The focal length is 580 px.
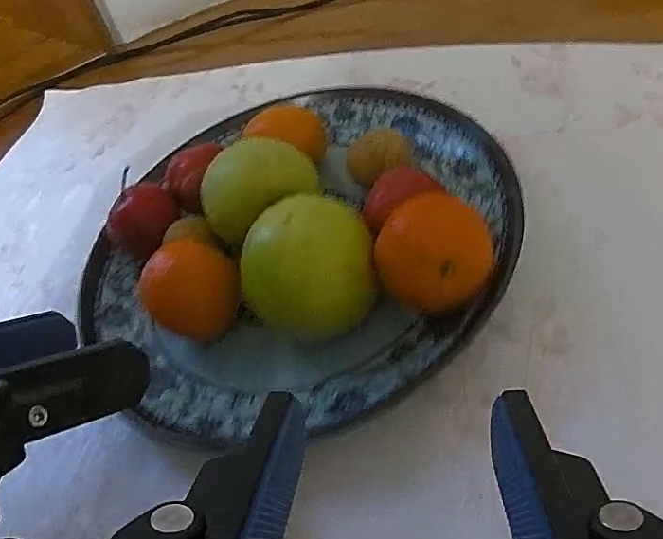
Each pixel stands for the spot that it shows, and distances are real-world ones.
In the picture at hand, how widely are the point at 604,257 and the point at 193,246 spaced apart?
0.142m

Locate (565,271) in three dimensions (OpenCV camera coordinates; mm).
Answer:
(80, 1, 190)

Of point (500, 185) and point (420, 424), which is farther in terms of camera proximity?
point (500, 185)

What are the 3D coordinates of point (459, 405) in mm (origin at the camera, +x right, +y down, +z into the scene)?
(38, 42, 171)

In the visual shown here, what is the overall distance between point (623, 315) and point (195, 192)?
166 mm

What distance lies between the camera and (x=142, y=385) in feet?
0.506

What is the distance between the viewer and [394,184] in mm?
193

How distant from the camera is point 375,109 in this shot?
0.847ft

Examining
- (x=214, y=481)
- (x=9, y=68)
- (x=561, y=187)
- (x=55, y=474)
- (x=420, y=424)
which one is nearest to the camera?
(x=214, y=481)

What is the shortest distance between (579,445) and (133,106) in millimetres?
346

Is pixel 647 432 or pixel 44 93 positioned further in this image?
pixel 44 93

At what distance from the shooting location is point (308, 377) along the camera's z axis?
187 mm

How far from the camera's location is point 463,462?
6.25 inches

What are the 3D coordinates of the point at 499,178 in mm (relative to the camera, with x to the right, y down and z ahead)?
(60, -33, 204)

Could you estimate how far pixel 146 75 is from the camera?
416 mm

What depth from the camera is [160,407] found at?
18.5cm

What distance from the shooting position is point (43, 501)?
18.8cm

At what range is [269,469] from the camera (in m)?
0.094

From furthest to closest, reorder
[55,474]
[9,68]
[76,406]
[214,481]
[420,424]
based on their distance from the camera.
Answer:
[9,68] > [55,474] > [420,424] > [76,406] > [214,481]

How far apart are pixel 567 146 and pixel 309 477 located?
6.61 inches

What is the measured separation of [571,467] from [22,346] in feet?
0.545

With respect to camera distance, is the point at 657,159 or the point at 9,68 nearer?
the point at 657,159

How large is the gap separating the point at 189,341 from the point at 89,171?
0.567 ft
